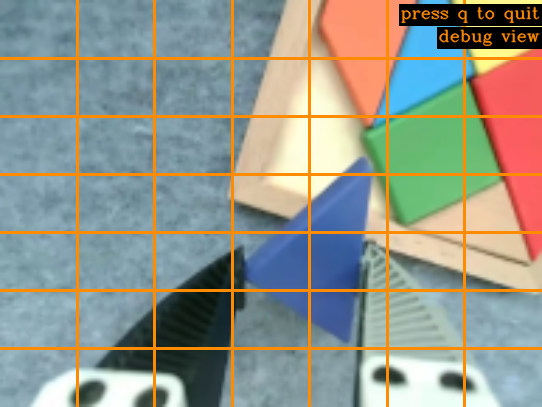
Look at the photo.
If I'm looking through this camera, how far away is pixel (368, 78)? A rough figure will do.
120 millimeters
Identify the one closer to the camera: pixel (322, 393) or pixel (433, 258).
pixel (433, 258)
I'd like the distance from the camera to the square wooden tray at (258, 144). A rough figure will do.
127 millimeters
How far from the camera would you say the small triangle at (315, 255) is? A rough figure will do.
119 millimeters
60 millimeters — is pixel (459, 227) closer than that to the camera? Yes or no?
no
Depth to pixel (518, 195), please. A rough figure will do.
131 millimeters
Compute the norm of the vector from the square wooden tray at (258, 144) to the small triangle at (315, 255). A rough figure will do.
41 millimeters
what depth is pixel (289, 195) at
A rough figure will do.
132 millimeters
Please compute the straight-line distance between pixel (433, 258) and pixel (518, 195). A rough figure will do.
35 millimeters
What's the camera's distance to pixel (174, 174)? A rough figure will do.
137 millimeters
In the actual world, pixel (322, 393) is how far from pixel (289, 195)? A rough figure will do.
91 millimeters
